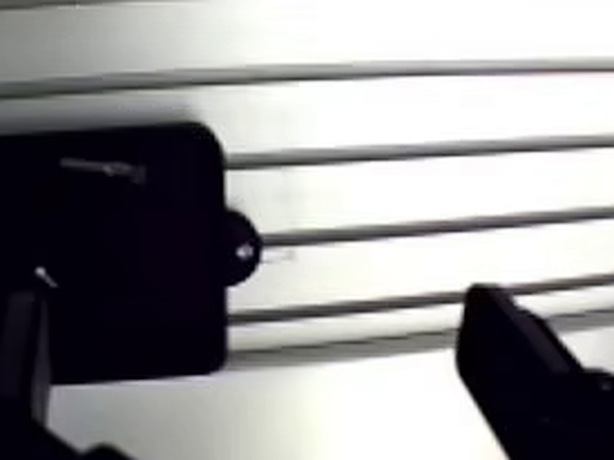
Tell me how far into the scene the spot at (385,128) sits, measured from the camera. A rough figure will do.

About 50 cm.

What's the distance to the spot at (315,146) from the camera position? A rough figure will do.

About 50 cm.

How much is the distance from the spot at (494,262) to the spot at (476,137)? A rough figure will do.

About 9 cm.

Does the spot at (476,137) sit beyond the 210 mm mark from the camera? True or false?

True.

